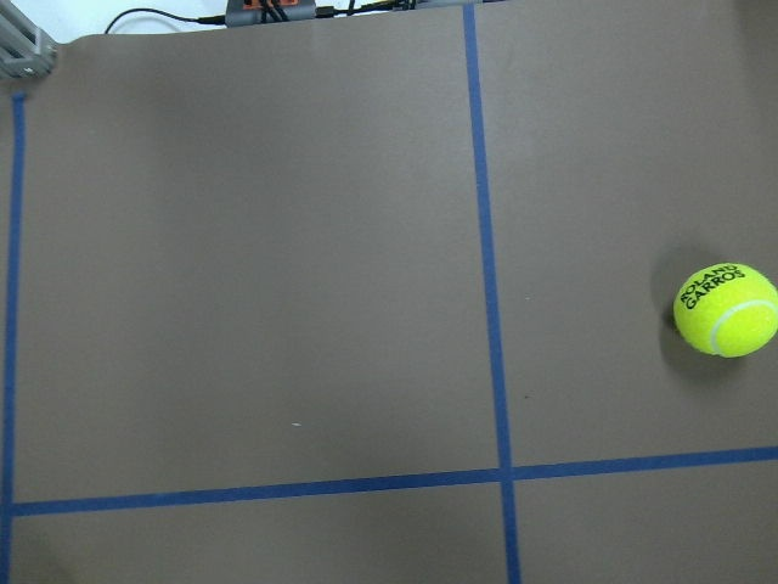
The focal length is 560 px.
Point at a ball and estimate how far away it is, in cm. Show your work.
Position in the image: (726, 310)
Edge pixels: (725, 263), (725, 357)
Size in pixels = 357 - 263 = 94 px
True size ≈ 6.8 cm
Distance from the camera = focal length · true size / size in pixels = 560 · 6.8 / 94 = 40.5 cm
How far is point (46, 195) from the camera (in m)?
0.482
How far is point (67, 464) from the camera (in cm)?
44.6
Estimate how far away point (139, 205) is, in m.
0.477
